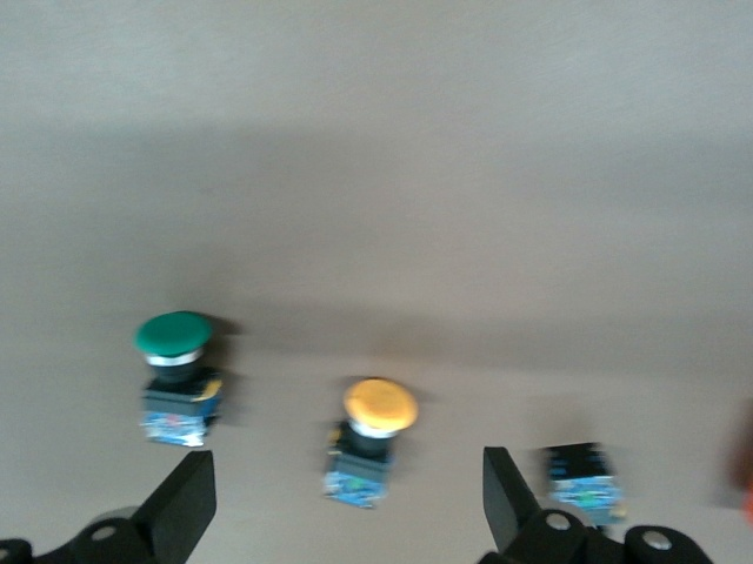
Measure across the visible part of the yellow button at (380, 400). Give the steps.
Actual size ≈ 3.1 cm
Endpoints: (380, 378), (380, 429)
Size in the image = 429 - 378 = 51 px
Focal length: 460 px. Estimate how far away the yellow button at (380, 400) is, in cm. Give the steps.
Depth = focal length × actual size / size in the image = 460 × 3.1 / 51 = 28.0 cm
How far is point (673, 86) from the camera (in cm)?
20.6
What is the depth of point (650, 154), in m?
0.22
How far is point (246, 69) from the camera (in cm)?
21.8
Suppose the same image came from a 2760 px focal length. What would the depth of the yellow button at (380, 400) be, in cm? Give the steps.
Depth = focal length × actual size / size in the image = 2760 × 3.1 / 51 = 167.8 cm
